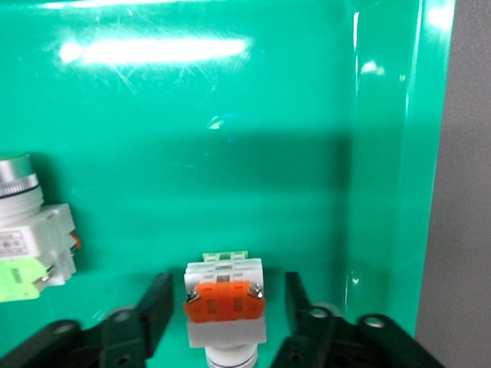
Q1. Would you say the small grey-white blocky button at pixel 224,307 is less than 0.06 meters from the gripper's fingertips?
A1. Yes.

